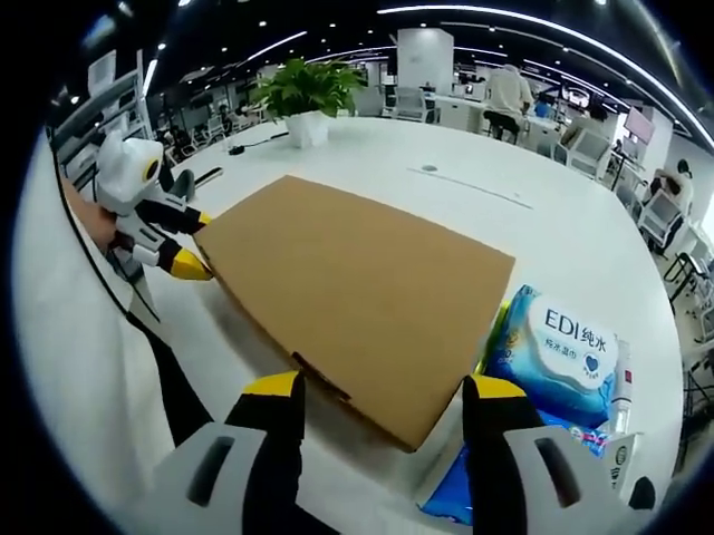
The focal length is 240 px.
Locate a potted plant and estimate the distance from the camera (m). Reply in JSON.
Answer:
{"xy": [307, 95], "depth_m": 0.534}

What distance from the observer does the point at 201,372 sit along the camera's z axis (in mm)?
191

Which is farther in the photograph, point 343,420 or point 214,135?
point 214,135

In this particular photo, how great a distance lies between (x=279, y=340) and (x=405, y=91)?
3.417 metres

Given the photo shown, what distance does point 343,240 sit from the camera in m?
0.176

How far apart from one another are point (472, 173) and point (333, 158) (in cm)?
36.6

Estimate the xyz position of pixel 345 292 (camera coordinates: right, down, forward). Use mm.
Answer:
(-18, 12, 141)

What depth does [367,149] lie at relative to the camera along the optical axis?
62.3 centimetres

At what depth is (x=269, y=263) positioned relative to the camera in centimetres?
16.3

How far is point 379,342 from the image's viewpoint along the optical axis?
0.118 metres

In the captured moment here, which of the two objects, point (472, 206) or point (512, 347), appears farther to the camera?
point (472, 206)

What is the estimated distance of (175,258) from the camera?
16.9cm

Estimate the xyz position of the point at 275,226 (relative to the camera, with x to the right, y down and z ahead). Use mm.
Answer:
(-90, -41, 196)

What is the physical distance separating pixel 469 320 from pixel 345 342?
0.227ft

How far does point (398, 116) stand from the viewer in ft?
8.936

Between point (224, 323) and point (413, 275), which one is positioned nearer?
point (413, 275)

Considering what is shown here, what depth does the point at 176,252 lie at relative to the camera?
172 mm

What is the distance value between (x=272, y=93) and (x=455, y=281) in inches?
30.67
